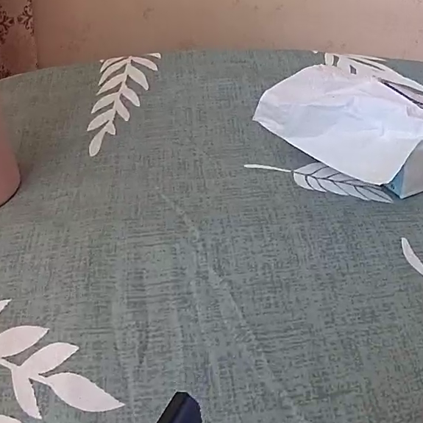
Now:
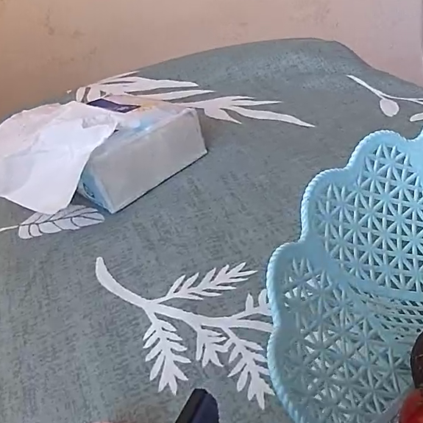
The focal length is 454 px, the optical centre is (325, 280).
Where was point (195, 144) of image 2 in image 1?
out of view
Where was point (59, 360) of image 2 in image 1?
[380, 324]
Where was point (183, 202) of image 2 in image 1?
out of view
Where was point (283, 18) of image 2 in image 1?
out of view
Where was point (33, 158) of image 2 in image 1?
[341, 119]
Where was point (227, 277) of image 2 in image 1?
out of view
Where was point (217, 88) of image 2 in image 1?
out of view
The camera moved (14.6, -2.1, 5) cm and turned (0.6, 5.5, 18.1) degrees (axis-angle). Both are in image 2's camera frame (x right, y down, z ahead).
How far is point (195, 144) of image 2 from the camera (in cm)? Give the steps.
Same point in image 1: out of view, so can't triangulate
Depth by eye: about 31.3 cm
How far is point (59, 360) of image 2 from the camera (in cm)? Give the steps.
Same point in image 1: (380, 324)
Lens distortion: too large to triangulate
Depth by eye: about 19.6 cm
